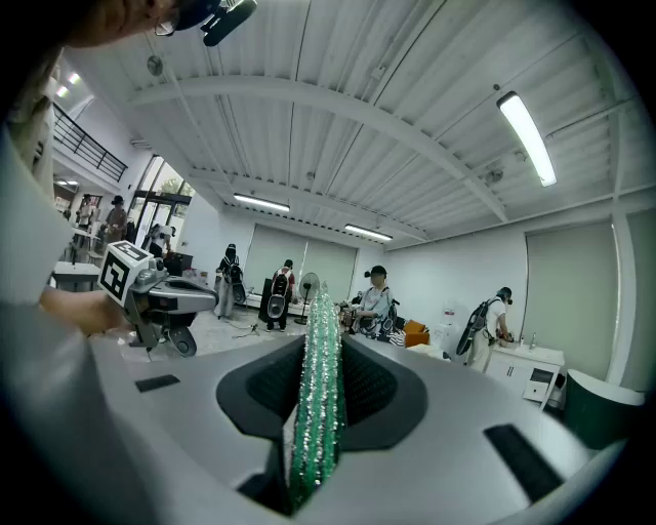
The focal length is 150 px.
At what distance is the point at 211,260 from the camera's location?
13.648 ft

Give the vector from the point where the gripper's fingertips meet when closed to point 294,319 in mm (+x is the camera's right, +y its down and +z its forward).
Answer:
(-1013, 1715, 4289)

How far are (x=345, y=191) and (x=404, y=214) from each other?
1357mm

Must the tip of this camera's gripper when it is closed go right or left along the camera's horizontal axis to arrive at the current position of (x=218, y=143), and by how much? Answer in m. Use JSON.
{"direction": "left", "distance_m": 1.667}

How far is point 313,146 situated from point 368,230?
2158mm

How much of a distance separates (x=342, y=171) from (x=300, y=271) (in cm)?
347.0

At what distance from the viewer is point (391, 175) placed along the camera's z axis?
1999 mm

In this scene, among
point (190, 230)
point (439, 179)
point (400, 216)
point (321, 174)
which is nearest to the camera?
point (439, 179)

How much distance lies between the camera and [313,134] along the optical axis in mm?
1553

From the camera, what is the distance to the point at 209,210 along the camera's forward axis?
13.759 feet

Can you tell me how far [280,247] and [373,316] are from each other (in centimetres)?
390.8

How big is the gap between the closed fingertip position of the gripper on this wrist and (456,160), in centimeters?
223.7

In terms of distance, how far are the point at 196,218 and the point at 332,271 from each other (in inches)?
193.86

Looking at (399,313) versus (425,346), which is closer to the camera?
(425,346)

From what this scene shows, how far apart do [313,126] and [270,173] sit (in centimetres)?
139.2

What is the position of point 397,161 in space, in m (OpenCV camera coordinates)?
(0.881, -1.275, 1.702)

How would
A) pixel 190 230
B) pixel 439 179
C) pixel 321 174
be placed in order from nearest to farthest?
pixel 439 179 < pixel 321 174 < pixel 190 230

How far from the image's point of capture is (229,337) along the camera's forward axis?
223.6 cm

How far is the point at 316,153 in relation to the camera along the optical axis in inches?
73.32

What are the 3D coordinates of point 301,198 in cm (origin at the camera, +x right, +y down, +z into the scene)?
(-52.9, -121.4, 288.8)

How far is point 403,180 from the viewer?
203.7 centimetres

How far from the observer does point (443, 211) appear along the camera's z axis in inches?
97.34

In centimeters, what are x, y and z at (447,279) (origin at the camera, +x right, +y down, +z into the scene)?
(266.2, 43.0, 296.7)

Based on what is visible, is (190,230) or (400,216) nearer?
(400,216)

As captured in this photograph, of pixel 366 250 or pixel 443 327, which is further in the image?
pixel 366 250

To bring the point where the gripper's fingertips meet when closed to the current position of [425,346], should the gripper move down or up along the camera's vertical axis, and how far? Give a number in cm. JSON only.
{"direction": "down", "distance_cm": 161.7}

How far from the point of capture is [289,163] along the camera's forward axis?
2.155m
